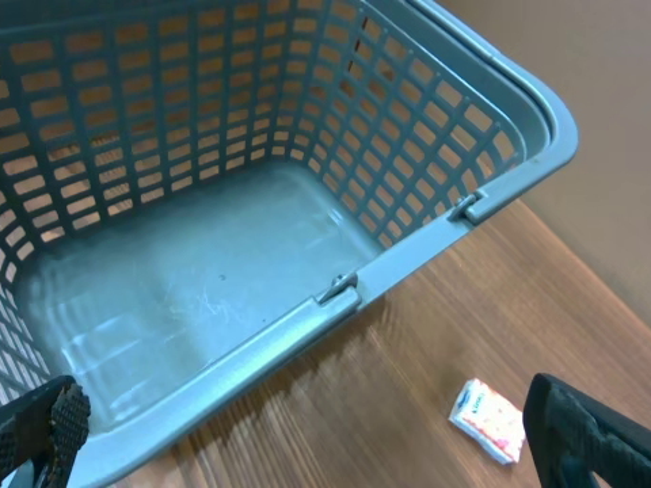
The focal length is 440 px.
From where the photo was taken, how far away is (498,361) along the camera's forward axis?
53.4cm

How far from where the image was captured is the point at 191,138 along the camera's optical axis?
457 millimetres

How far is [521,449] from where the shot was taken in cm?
47.6

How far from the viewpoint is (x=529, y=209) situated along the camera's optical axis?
713 millimetres

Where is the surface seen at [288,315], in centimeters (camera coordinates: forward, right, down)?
(18.2, -1.6, 3.0)

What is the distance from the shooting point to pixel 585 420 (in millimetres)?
76

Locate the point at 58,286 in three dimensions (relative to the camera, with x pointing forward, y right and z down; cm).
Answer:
(41.6, -26.0, 4.2)

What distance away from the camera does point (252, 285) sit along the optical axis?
0.473 meters

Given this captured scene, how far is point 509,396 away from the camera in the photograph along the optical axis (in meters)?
0.510

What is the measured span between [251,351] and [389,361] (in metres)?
0.352

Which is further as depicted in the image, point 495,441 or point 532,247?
point 532,247

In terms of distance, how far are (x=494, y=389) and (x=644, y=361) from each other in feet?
0.799

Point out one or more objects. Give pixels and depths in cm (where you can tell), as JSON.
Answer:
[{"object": "grey mesh basket", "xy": [468, 204]}, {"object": "small red-and-white box", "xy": [488, 420], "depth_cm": 45.1}]

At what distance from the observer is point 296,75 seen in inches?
18.97

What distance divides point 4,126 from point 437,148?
36.4 cm

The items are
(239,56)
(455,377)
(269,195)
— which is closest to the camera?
(239,56)

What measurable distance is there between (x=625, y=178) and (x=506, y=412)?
1.207 ft

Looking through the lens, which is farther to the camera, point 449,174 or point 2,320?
point 449,174
